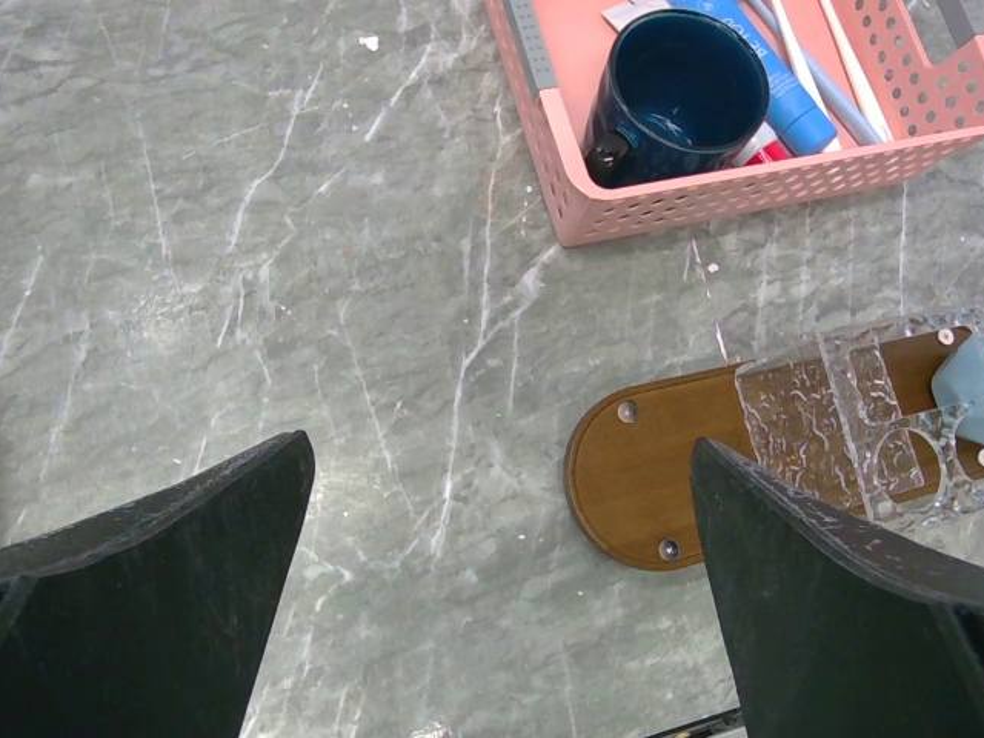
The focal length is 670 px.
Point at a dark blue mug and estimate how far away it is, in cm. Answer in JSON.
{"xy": [678, 111], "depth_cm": 42.0}
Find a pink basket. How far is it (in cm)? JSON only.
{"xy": [950, 99], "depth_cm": 42.7}
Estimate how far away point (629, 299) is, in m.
0.41
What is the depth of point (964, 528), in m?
0.42
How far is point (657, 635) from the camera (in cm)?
36.8
